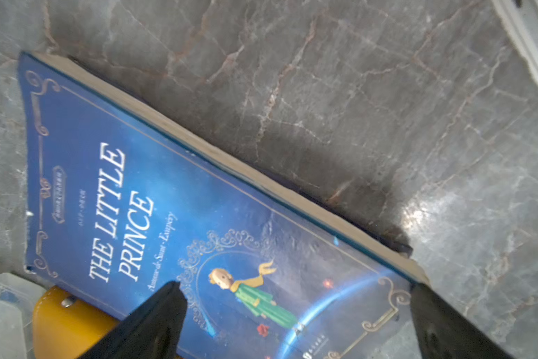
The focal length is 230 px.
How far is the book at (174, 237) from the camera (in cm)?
12.4
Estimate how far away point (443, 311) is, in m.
0.07
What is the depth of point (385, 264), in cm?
10.1
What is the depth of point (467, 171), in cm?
10.7
